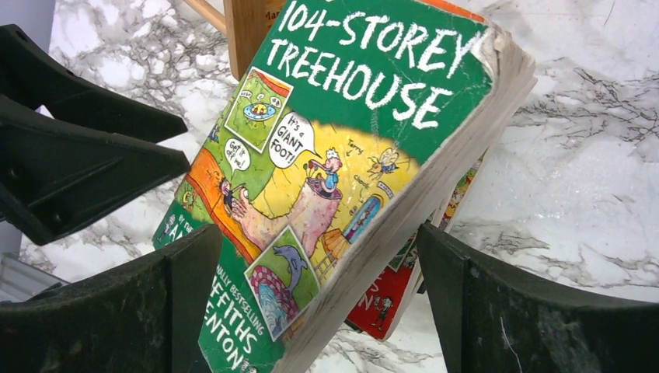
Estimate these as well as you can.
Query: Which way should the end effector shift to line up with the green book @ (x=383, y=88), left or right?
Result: Right.
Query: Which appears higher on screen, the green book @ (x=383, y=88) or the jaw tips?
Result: The green book @ (x=383, y=88).
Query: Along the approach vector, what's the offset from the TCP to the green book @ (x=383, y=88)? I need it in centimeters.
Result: About 3.8 cm.
